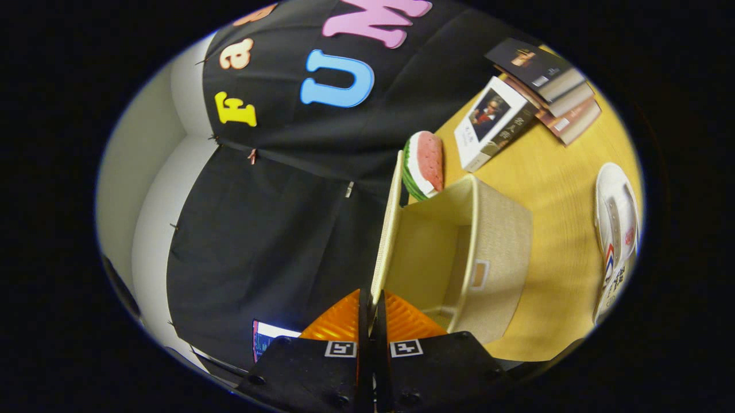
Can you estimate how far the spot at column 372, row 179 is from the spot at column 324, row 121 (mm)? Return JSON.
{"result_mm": 514}

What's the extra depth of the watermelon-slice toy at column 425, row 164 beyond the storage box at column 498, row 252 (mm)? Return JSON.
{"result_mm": 340}

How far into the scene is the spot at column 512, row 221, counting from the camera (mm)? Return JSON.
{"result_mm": 209}

